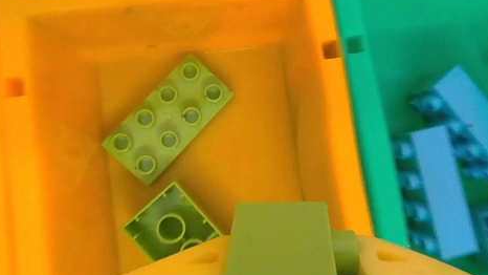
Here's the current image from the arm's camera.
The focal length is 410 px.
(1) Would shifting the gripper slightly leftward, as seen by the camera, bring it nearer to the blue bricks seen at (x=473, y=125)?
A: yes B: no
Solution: B
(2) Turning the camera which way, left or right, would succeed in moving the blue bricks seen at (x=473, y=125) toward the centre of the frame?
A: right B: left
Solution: A
